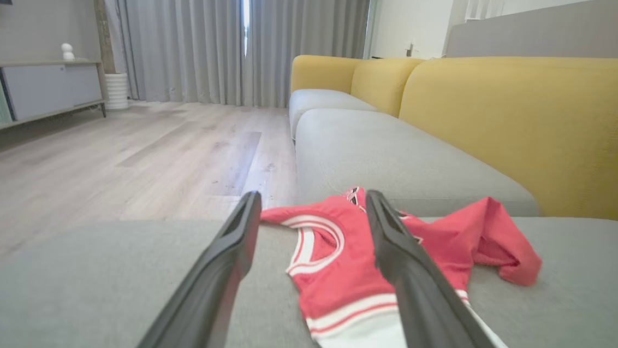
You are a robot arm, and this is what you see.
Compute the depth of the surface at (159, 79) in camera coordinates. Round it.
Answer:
3.3m
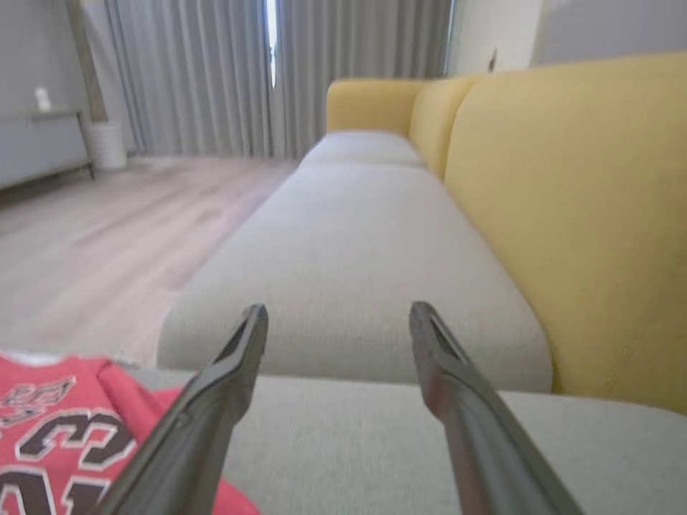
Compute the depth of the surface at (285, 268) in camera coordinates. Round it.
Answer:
0.6m
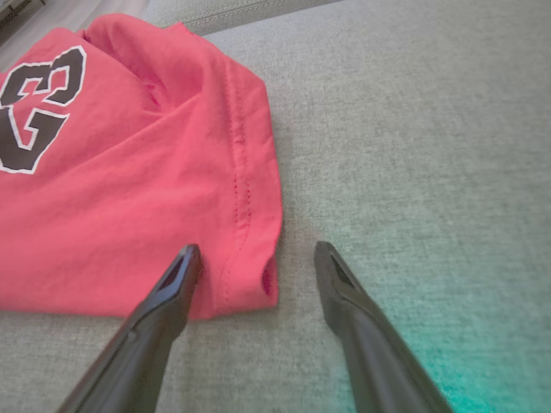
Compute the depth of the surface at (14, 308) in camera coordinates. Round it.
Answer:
0.1m
